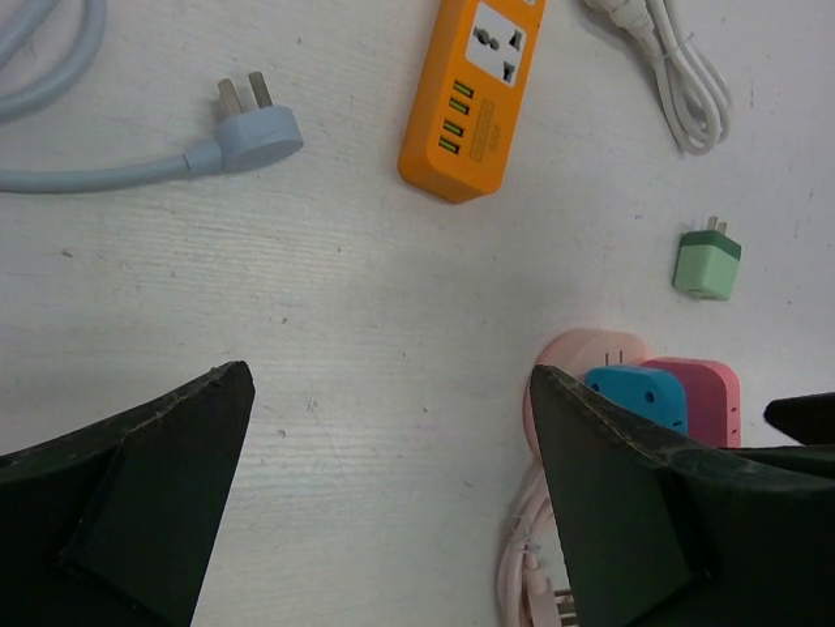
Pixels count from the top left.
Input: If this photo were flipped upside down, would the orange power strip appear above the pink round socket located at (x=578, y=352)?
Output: no
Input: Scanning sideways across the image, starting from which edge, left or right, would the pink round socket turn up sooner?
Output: right
